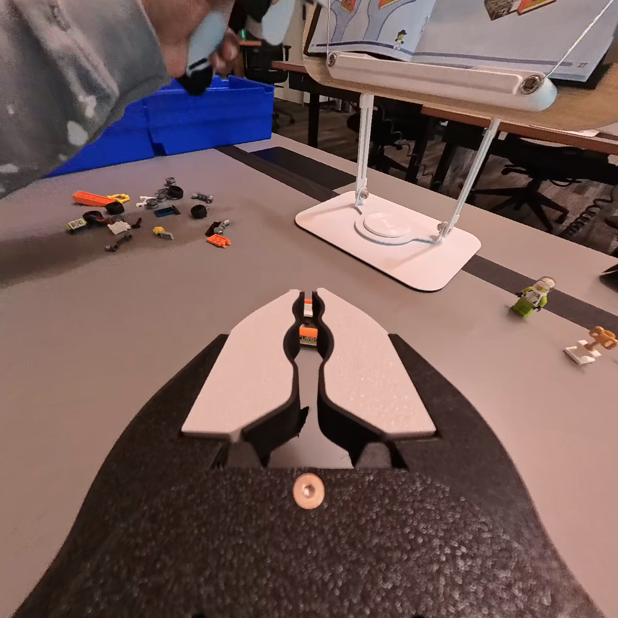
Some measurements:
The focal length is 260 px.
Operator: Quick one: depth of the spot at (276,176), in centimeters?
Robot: That's 49.6 centimeters.
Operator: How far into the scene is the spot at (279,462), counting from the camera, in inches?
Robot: That's 6.5 inches.
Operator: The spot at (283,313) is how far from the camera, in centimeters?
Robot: It's about 10.7 centimeters away.
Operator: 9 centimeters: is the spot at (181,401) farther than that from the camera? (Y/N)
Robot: N
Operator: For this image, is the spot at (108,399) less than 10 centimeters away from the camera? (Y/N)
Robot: N
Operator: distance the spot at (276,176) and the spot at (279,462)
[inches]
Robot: I get 19.0 inches.
